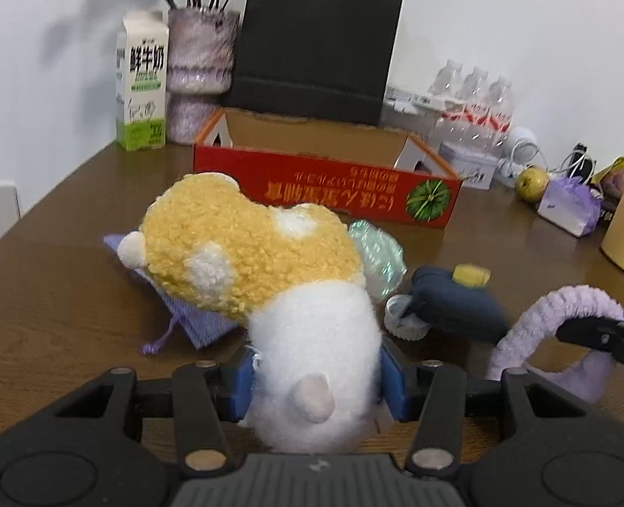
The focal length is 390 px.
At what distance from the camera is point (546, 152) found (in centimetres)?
80.0

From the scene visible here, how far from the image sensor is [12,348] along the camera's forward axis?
0.703 feet

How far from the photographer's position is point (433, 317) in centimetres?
25.5

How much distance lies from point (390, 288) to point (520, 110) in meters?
0.684

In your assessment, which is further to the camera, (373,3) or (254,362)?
(373,3)

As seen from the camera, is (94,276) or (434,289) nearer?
(434,289)

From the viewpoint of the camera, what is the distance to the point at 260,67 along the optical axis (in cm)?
58.8

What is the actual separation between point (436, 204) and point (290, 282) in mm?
375

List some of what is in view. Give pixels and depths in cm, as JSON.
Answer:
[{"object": "wooden table", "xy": [36, 299], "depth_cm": 26.1}]

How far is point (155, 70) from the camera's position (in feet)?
1.775

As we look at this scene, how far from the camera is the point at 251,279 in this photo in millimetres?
143

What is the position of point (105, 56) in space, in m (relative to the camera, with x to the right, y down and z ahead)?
(-0.426, -0.402, 0.638)

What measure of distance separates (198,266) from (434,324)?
17.9cm

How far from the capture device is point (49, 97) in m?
0.662

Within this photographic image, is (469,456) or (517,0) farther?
(517,0)

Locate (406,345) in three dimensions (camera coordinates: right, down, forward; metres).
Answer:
(0.073, 0.072, 0.289)

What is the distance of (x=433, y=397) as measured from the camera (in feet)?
0.279

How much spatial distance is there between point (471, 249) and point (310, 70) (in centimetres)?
38.6
